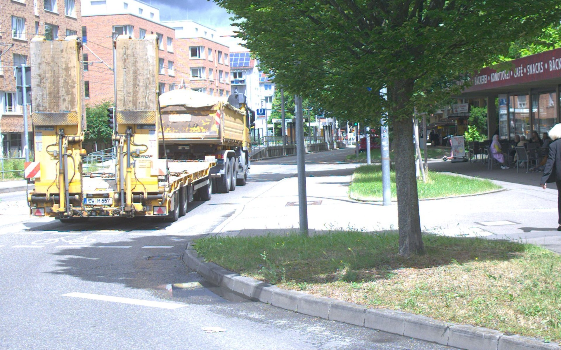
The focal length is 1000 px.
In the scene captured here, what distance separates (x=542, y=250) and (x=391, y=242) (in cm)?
260

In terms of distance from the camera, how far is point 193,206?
21.4 m

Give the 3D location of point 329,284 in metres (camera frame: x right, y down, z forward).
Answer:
(0.51, 1.13, 10.01)

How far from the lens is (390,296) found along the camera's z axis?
360 inches

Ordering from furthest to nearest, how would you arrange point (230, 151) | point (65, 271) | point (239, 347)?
point (230, 151), point (65, 271), point (239, 347)

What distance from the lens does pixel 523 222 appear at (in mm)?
17020

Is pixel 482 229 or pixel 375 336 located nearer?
pixel 375 336

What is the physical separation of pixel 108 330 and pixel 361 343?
231cm

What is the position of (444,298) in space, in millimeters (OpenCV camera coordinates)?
(1459, 1114, 8794)

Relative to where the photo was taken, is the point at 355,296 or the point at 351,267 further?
the point at 351,267

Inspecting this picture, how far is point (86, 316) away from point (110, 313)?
0.87 ft

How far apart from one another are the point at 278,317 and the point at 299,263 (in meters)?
2.26

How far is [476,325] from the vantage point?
7755 mm

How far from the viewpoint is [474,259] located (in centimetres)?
1123

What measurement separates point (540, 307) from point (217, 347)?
2.65 metres

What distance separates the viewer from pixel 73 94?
17.5 meters

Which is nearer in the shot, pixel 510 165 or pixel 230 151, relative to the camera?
pixel 230 151

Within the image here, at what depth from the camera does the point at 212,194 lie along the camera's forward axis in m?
26.1

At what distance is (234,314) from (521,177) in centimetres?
2262

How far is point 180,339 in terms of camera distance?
27.5 feet

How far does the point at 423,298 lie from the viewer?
353 inches

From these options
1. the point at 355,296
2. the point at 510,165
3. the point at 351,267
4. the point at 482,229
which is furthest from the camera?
the point at 510,165

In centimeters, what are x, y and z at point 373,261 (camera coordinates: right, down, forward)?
(105, 99, 1107)
